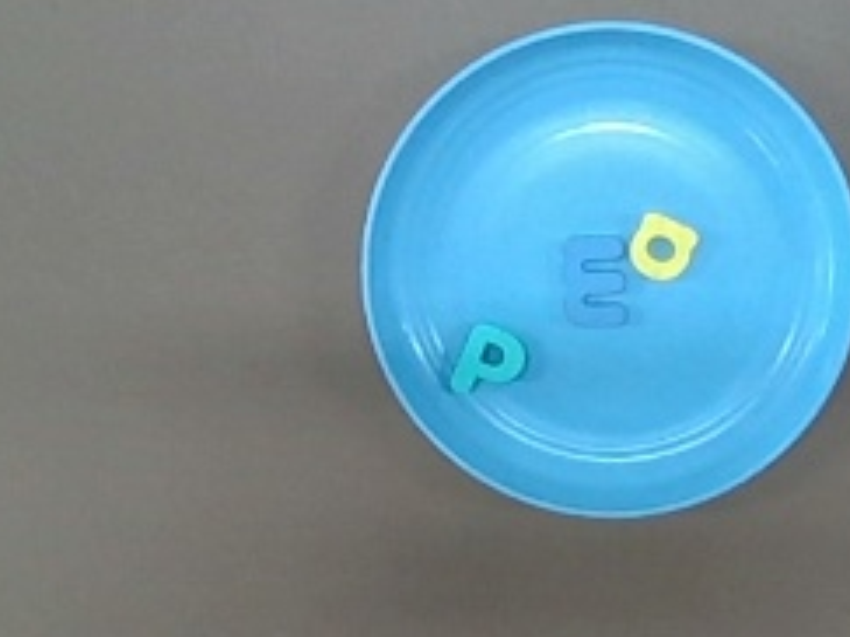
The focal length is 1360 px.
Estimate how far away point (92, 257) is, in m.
0.564
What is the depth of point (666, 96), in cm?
53.2
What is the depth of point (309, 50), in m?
0.541
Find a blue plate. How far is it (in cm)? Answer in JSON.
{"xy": [610, 225], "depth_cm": 54.7}
